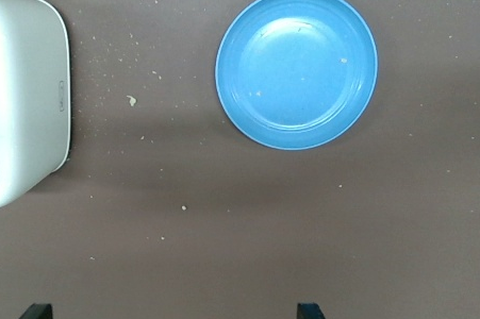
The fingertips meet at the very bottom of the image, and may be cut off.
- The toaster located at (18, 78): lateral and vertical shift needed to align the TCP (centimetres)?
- Left 17.0 cm, then up 11.8 cm
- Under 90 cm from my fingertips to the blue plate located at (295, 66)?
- Yes
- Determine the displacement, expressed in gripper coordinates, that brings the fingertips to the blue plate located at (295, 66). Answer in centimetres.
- Right 12.7 cm, then up 14.5 cm, then forward 37.3 cm
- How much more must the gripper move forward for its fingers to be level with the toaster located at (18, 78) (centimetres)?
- 24.9 cm
